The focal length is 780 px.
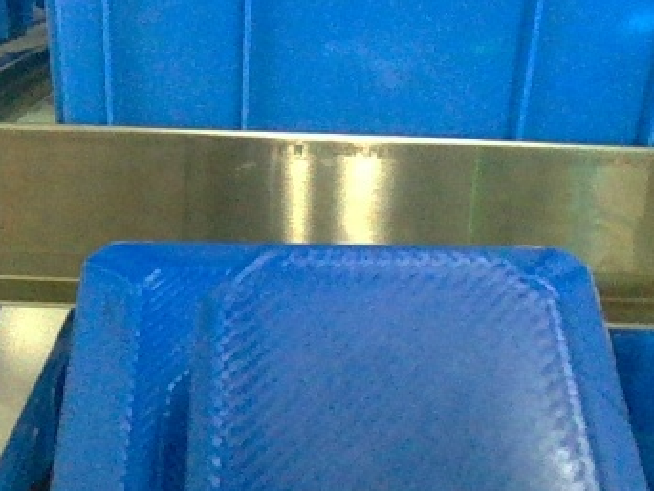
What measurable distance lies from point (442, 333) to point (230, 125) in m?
0.314

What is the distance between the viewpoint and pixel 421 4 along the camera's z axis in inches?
14.03

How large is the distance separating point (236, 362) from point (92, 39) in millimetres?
317

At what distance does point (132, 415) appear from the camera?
6.5cm

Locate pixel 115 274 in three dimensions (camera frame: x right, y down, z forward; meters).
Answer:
(-0.019, 0.003, 0.069)

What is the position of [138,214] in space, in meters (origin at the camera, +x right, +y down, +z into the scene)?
(-0.090, -0.015, 0.362)

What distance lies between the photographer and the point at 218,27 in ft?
1.150

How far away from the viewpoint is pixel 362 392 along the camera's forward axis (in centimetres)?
6.5

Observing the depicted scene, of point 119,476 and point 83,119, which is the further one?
point 83,119

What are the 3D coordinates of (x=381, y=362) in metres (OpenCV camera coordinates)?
(0.004, 0.010, 0.066)

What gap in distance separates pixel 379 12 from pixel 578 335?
1.014 feet

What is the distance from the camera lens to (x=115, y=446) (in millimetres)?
65

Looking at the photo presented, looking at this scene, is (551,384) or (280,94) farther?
(280,94)

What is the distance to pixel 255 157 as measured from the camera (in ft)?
1.173

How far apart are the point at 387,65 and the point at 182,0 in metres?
0.099

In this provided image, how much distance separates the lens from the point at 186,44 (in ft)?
1.154

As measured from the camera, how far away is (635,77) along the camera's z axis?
385 mm

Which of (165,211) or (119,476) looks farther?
(165,211)

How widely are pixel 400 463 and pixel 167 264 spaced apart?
27 millimetres

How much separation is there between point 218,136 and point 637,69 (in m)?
0.200

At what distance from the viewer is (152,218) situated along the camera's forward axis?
364 mm
